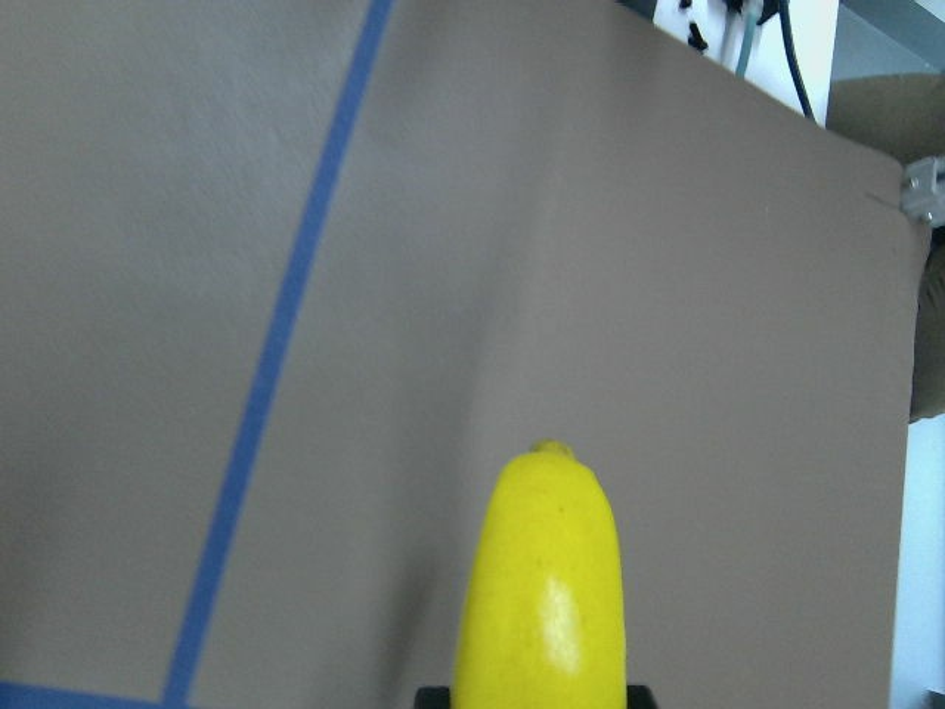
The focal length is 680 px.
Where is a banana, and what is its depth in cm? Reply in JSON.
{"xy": [542, 646], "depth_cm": 13.5}
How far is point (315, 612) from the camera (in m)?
0.301
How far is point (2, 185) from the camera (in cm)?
29.4
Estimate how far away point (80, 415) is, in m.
0.287
